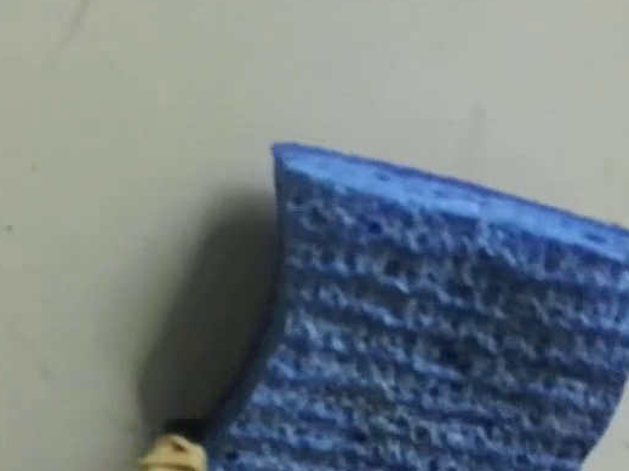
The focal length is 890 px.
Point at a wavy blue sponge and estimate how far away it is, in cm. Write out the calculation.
Pixel: (405, 426)
Edges: (250, 363), (592, 448)
Size in the image = √((592 - 250)² + (448 - 363)²) = 352 px
True size ≈ 6.4 cm
Depth = focal length · true size / size in the image = 890 · 6.4 / 352 = 16.2 cm
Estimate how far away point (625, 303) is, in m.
0.150
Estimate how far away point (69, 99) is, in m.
0.148
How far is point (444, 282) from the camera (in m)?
0.145
